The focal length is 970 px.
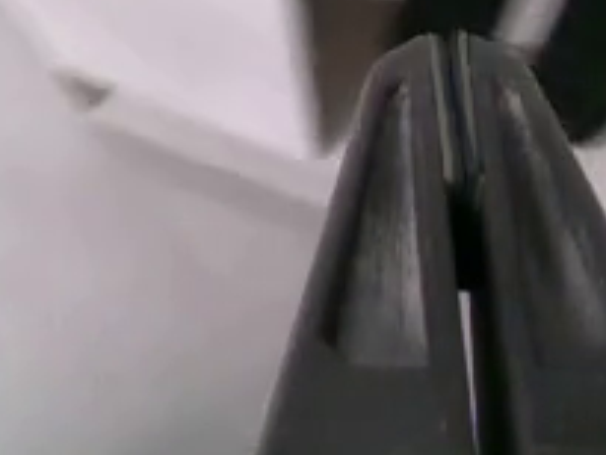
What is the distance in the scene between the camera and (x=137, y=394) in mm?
933

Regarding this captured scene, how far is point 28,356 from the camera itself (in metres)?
0.951

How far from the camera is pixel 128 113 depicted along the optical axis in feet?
3.269

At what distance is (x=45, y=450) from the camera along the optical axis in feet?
3.065

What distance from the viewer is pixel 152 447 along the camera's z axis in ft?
3.028

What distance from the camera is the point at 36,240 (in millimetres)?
970

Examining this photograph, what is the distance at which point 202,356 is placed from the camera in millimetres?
935
